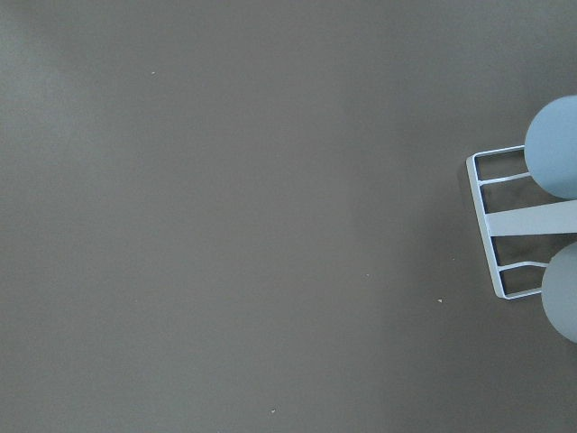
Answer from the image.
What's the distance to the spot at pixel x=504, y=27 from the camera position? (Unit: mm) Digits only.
395
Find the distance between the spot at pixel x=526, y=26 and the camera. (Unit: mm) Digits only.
395
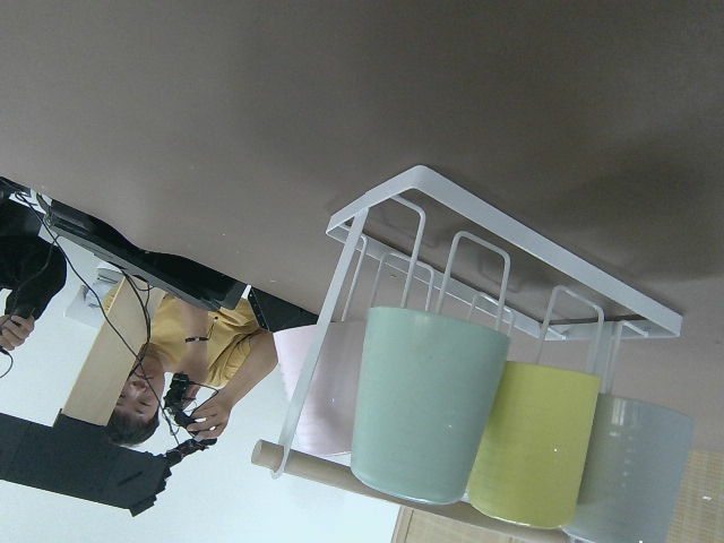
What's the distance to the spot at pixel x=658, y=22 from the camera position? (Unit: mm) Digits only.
124
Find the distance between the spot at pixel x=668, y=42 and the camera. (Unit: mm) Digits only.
129
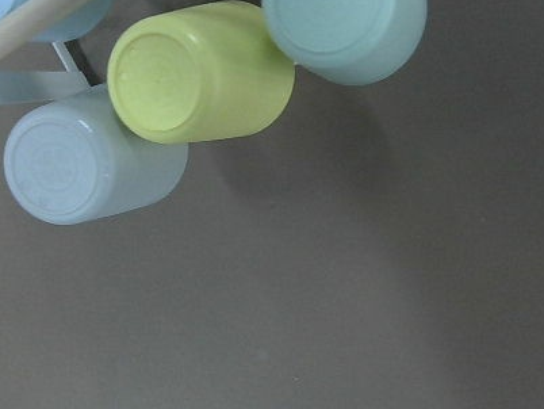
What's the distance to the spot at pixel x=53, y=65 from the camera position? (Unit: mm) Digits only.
451
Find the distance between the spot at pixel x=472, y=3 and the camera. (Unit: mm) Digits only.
400
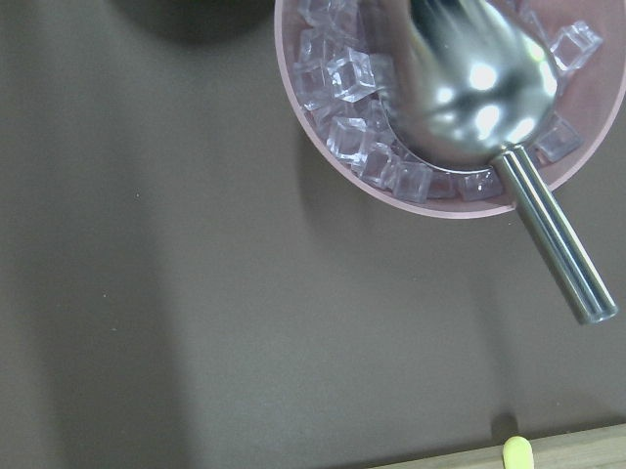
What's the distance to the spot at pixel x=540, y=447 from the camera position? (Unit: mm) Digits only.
349
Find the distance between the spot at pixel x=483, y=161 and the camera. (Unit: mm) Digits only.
247
